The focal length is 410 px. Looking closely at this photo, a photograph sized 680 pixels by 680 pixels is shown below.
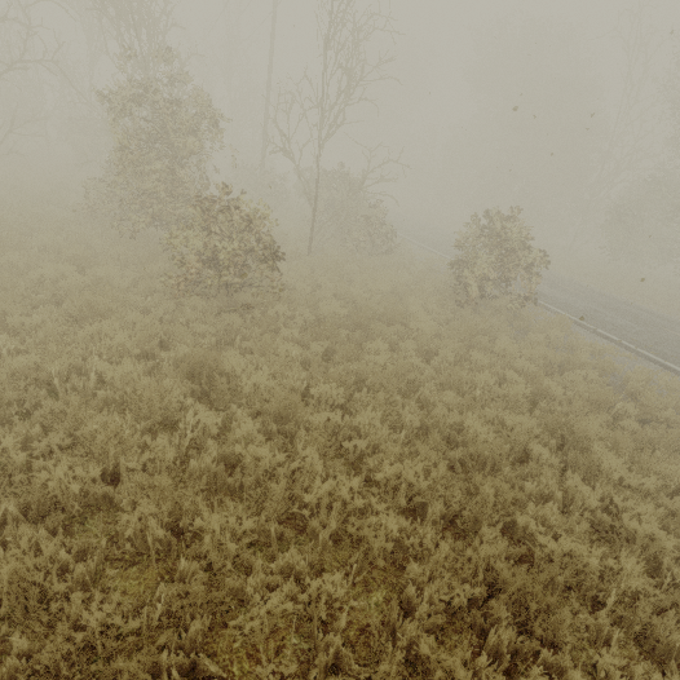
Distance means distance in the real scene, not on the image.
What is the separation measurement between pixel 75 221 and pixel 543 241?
33.1 metres

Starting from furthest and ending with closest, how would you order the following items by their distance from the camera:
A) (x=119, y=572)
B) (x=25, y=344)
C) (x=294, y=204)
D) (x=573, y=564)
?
1. (x=294, y=204)
2. (x=25, y=344)
3. (x=573, y=564)
4. (x=119, y=572)

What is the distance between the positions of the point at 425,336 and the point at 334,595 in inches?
263

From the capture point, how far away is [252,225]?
29.0ft

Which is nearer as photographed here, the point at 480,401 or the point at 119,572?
the point at 119,572

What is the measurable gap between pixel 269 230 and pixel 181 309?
2918mm

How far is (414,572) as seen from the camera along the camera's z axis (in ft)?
13.7

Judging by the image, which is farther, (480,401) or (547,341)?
(547,341)

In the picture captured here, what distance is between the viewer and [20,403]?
566cm

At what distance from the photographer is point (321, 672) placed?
10.9 ft

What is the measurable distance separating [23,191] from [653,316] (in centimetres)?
2507

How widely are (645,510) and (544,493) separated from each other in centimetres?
118

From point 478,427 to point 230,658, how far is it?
13.9 ft

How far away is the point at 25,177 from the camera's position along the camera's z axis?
18.2 meters

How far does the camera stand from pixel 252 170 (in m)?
24.9

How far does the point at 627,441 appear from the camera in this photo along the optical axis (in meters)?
6.64

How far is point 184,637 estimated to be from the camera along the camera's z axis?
131 inches

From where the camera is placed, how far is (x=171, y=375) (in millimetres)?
6452

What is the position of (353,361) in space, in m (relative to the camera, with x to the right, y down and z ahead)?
(0.28, 0.39, 7.75)

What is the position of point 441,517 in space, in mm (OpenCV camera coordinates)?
(1243, 2145, 4965)

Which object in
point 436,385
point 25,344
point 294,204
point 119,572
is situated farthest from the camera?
point 294,204
